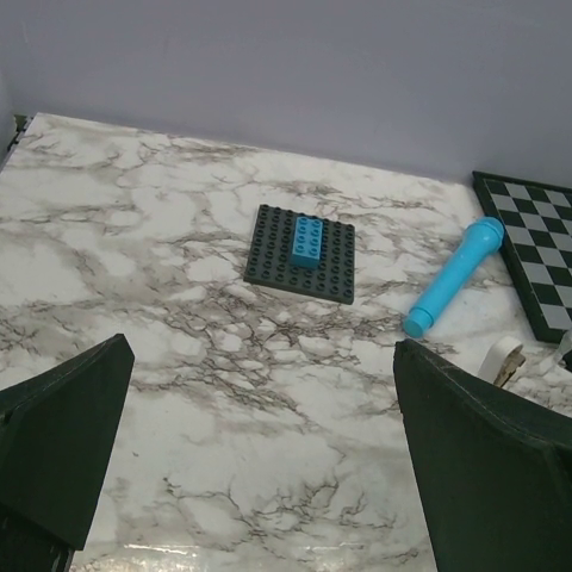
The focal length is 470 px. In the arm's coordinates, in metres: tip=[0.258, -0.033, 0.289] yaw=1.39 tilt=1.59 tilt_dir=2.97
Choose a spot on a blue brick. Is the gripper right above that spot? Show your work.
Blue brick: pixel (306, 243)
Spot straight below the gripper: (198, 548)
Offset right in the picture ≈ 0.088 m
Offset up in the picture ≈ 0.315 m
Picture right, in the arm's axes = (cos(yaw), sin(yaw)) = (cos(1.39), sin(1.39)) = (0.180, 0.984)
Picture up, in the arm's axes = (-sin(yaw), cos(yaw)) = (-0.984, 0.180)
Move = offset right · picture right + offset up · picture up = 0.088 · (0.180, 0.984) + 0.315 · (-0.984, 0.180) = (-0.294, 0.143) m
Goal = tip + move = (0.258, -0.033) + (-0.294, 0.143) = (-0.036, 0.110) m
Distance to move = √((-0.294)² + 0.143²) = 0.327 m
Lined up (within 0.02 m)? 0.327 ≥ 0.02, so no
